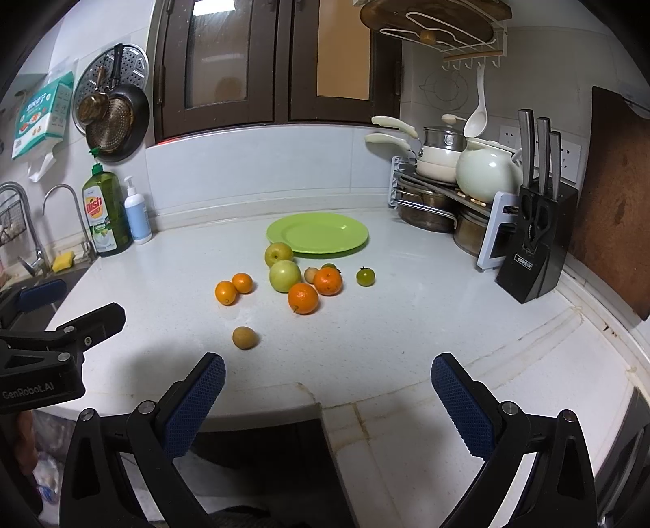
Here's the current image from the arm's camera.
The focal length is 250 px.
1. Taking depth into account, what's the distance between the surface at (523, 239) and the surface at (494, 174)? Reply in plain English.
About 13.8cm apart.
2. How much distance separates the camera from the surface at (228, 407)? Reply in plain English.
Maybe 21.6cm.
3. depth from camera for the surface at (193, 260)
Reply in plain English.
I'd estimate 46.3cm.
